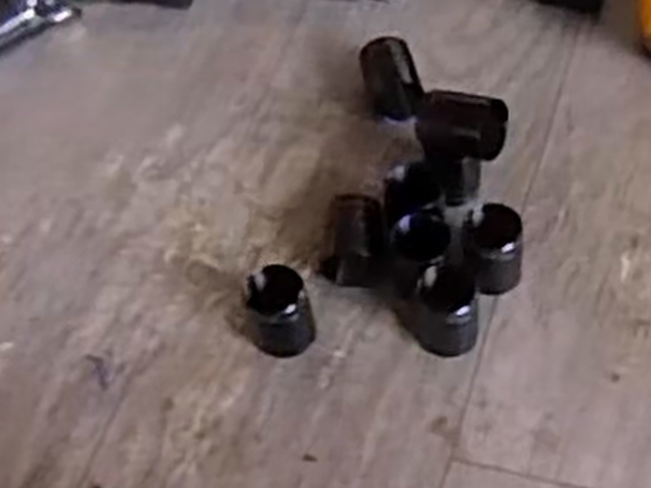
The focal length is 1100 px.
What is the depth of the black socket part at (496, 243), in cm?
40.9
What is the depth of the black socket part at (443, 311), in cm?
39.4
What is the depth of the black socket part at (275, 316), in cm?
39.6
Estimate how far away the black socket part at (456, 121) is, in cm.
40.8
